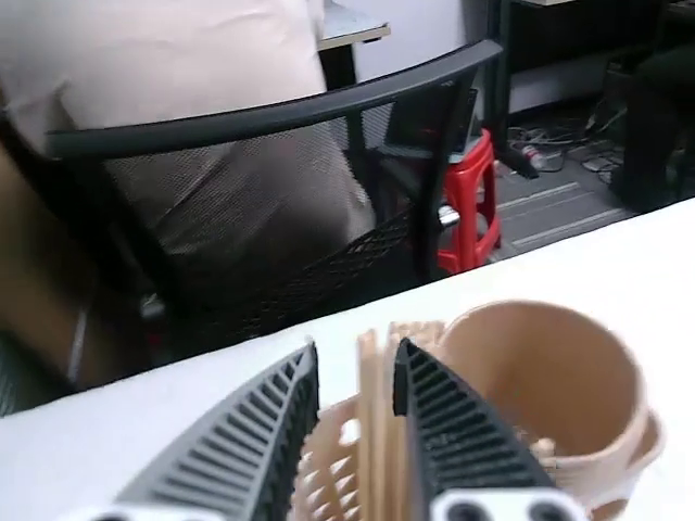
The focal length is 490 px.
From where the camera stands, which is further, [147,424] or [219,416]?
[147,424]

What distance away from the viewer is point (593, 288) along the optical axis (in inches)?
17.30

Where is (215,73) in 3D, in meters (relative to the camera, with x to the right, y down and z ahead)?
(-0.130, -0.194, 0.528)

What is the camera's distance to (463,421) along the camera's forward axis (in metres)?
0.093

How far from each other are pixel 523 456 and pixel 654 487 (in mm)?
301

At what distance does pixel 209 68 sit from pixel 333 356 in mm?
332

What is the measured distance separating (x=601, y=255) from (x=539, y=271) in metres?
0.065

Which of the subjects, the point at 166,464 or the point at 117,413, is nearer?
the point at 166,464

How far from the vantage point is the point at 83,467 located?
14.27 inches

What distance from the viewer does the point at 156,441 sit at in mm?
372

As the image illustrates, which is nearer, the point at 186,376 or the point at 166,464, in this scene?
the point at 166,464

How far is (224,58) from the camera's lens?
1.737 ft

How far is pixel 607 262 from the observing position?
18.16 inches

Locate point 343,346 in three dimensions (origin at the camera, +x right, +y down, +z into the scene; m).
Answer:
(0.005, 0.077, 0.415)

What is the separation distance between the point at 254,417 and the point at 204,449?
1.2cm

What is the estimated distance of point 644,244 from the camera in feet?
1.555

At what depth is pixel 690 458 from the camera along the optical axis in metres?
0.320
